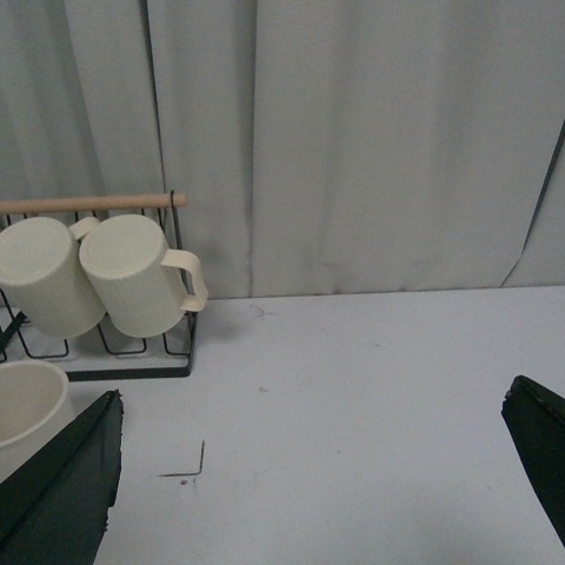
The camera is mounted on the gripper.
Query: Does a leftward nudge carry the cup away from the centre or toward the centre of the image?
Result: away from the centre
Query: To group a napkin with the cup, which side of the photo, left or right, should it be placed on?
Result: left
